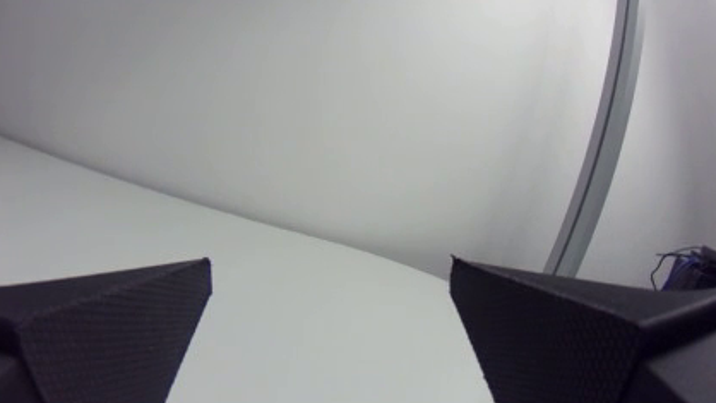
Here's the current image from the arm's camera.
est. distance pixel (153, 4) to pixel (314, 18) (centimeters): 34.0
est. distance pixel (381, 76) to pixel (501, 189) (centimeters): 38.4
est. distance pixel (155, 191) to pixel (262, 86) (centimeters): 31.2
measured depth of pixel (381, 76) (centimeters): 76.1
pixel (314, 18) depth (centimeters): 70.7
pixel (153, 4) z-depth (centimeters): 64.1
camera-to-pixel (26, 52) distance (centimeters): 60.2
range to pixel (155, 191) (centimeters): 72.9
